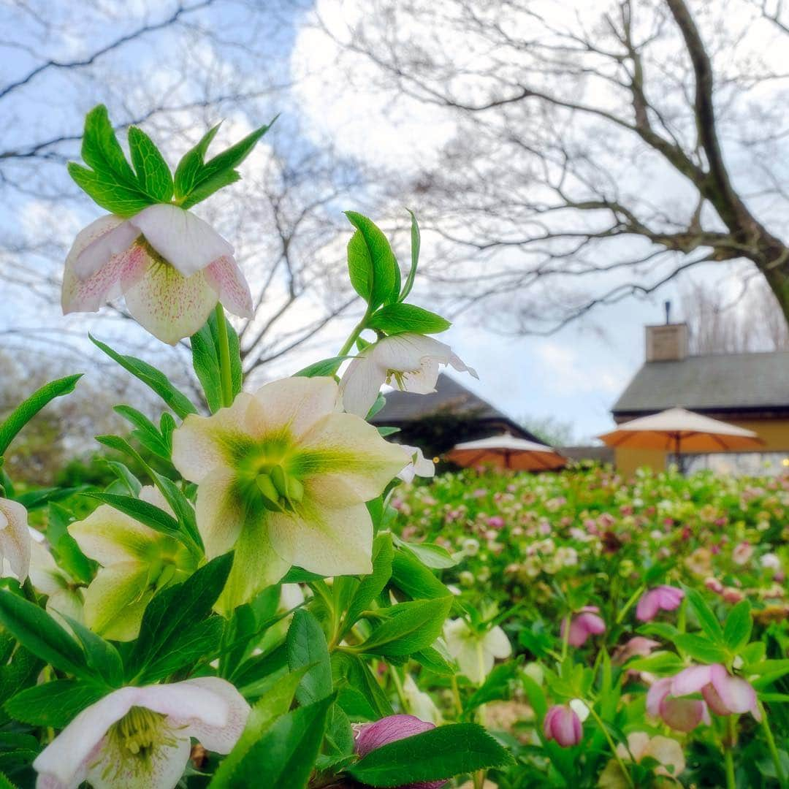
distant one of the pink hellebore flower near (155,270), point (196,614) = The pink hellebore flower near (155,270)
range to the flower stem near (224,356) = 14.5 inches
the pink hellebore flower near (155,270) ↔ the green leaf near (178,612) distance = 4.6 inches
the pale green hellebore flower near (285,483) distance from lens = 13.7 inches
